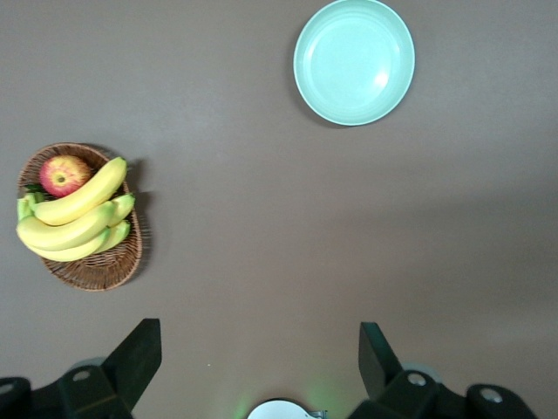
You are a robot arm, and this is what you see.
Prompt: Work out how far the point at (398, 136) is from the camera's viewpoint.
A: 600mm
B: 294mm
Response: A

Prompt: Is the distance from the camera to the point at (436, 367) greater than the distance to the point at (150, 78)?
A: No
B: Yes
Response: B

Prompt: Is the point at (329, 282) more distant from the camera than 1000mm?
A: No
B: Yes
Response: A

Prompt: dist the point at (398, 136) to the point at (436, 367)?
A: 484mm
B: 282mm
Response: A

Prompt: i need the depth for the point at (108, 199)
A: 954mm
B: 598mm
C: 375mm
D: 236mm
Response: B

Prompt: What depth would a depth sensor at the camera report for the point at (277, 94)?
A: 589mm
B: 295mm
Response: A

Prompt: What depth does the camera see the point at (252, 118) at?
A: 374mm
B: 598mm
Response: B

